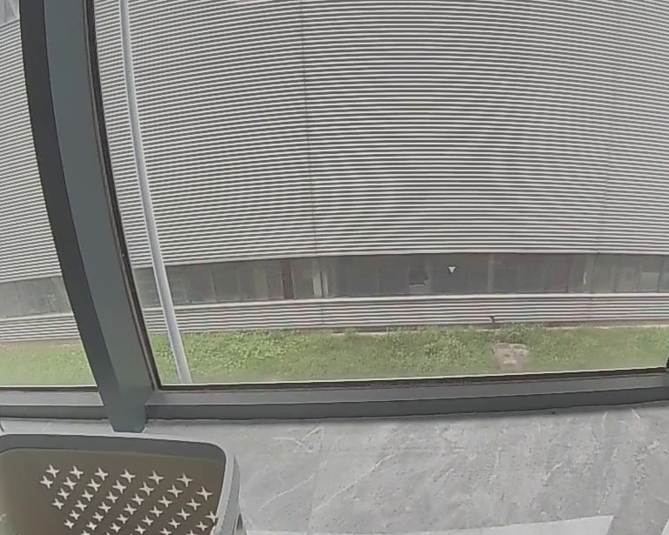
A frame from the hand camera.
The offset in depth of point <343, 245> relative to point <115, 473> is 0.531 m.
Point <9, 400> lies at roughly 1.167 m from the camera.
As far as I can tell, point <363, 416> is 1.054 m from the camera.
In camera coordinates, point <359, 461> has a depth of 0.907 m.
From where the picture was taken, point <280, 50> is about 0.911 m away.
Point <359, 461> lies at a distance from point <9, 400> of about 1.061 m.
